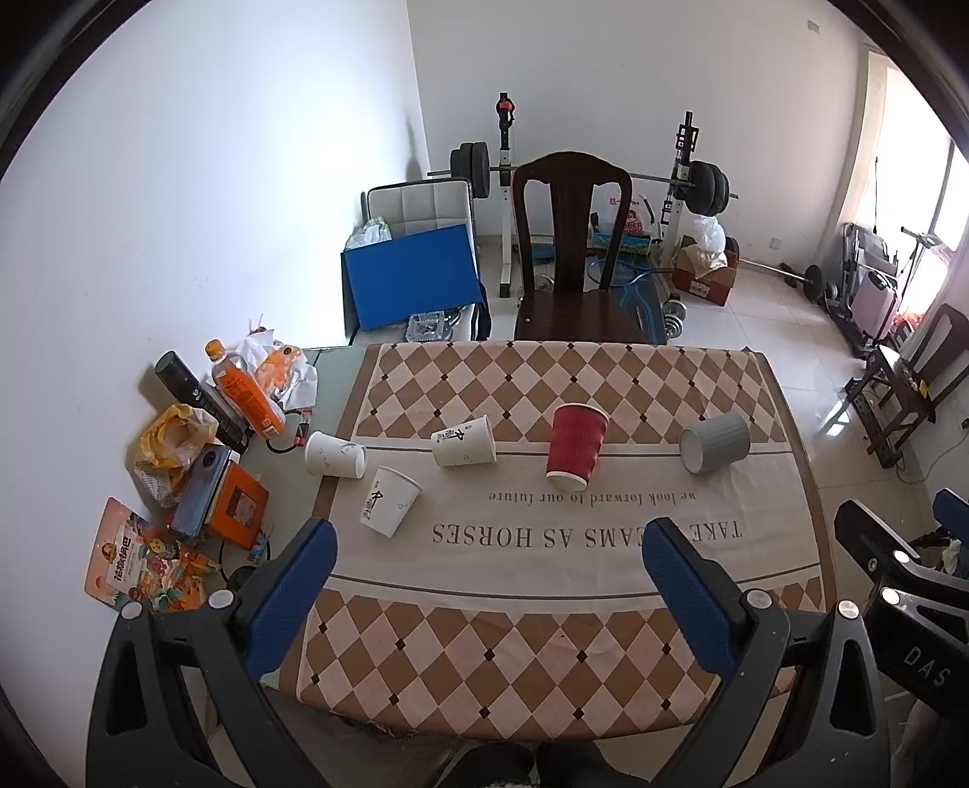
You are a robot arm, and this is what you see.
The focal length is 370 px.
Q: From the camera's view, which side of the white paper cup near (392, 493) faces away from the orange bottle near (230, 370), right or left, so a sideways reach there won't hit the orange bottle near (230, 370)?
A) left
B) right
A: B
Q: Which sits closer to the frame's right border: the grey ribbed cup near (718, 441) or the orange bottle near (230, 370)?
A) the orange bottle
B) the grey ribbed cup
A: B
Q: Which has fewer pixel columns between it and the image's right edge: the red paper cup near (580, 428) or the white paper cup near (392, 493)?
A) the white paper cup
B) the red paper cup
A: B
Q: If I pad the canvas so the grey ribbed cup near (718, 441) ends up centred, which side needs no padding, right or left?
A) left
B) right
A: A
